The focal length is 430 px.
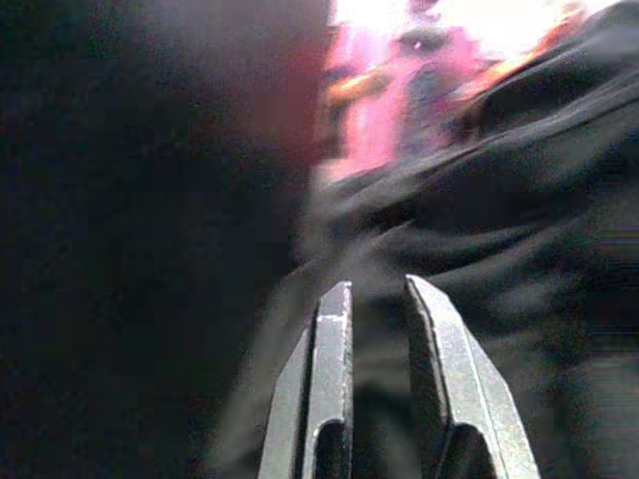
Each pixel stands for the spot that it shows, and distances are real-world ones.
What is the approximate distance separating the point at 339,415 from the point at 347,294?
0.033 metres

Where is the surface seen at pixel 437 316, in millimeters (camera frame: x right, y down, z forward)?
(23, 15, 81)

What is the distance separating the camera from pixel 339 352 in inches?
2.83

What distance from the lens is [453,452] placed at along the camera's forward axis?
63mm

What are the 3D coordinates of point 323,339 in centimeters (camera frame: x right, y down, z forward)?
(0.1, 1.8, 7.7)

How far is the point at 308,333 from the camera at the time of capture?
81 millimetres

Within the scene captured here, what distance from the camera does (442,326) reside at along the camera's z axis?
79mm

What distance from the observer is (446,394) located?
2.62 inches

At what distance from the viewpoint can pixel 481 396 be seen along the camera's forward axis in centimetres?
6.5

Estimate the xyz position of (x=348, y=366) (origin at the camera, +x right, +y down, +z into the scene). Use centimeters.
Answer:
(0.5, 2.1, 7.1)

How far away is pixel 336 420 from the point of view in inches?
2.43

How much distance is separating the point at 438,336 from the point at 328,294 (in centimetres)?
2.7

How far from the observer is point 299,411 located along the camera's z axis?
0.214 feet

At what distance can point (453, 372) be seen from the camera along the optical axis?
70mm
